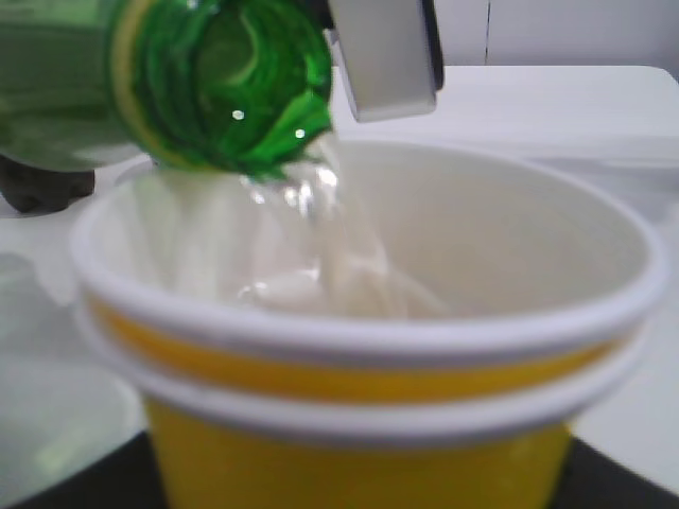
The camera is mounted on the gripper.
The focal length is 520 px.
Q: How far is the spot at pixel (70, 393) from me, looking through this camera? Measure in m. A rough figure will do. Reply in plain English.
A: Along the camera's viewing axis, the spot at pixel (70, 393) is 0.20 metres out.
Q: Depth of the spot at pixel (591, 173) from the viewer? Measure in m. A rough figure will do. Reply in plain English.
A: The spot at pixel (591, 173) appears at a camera distance of 0.34 metres.
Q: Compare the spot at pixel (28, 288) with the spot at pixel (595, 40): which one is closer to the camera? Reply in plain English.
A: Measured from the camera, the closer of the spot at pixel (28, 288) and the spot at pixel (595, 40) is the spot at pixel (28, 288).
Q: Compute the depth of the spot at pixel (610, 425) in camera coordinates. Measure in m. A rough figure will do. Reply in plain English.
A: The distance from the camera to the spot at pixel (610, 425) comes out to 0.17 metres.
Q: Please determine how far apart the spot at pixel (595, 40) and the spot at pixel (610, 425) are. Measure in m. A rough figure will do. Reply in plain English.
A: The spot at pixel (595, 40) and the spot at pixel (610, 425) sit about 0.54 metres from each other.
